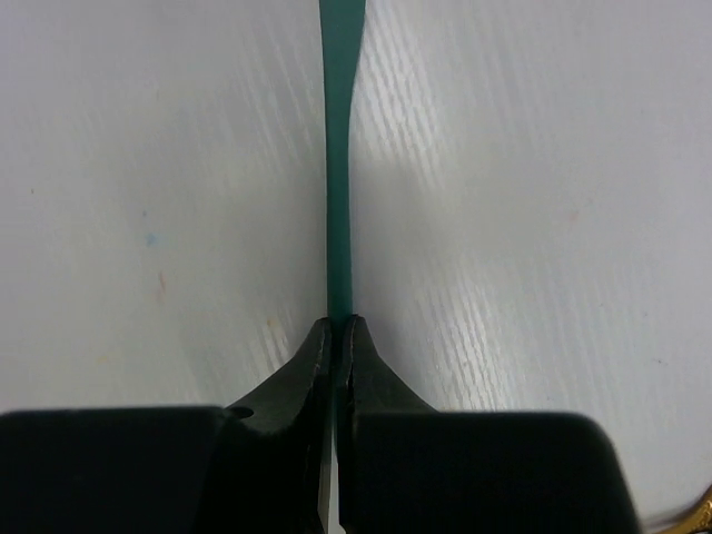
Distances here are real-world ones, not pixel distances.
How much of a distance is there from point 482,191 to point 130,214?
0.12 meters

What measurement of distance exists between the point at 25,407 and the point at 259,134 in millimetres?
129

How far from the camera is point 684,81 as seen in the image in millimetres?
133

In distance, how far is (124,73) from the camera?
138mm

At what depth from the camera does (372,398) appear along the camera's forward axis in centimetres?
8.1

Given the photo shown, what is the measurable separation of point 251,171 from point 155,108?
3.7 cm

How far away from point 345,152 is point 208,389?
0.307ft

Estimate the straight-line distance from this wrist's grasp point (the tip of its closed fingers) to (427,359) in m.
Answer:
0.03

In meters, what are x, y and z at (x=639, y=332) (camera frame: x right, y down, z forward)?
(0.094, 0.021, 0.145)

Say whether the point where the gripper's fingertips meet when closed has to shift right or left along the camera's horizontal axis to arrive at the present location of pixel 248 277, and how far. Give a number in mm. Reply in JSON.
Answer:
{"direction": "left", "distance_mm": 31}

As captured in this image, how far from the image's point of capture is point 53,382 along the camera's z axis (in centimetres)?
15.5

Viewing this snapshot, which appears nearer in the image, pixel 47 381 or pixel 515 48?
pixel 515 48

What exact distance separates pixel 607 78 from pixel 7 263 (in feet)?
0.67

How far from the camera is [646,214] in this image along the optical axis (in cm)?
14.0

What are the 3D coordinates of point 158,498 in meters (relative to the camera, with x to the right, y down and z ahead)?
(-0.014, 0.016, 0.030)

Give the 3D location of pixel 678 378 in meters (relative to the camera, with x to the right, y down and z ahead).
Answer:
(0.108, 0.037, 0.147)

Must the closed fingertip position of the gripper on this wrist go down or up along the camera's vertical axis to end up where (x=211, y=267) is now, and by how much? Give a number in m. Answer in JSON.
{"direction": "up", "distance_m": 0.020}

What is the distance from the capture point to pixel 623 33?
5.18 inches

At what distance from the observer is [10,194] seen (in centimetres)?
14.5

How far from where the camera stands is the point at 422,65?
0.14m

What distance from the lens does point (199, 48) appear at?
0.14m

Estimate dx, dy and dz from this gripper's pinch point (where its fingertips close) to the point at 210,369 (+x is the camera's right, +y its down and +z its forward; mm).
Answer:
(-46, 15, 3)

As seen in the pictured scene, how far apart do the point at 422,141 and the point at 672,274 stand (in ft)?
0.30
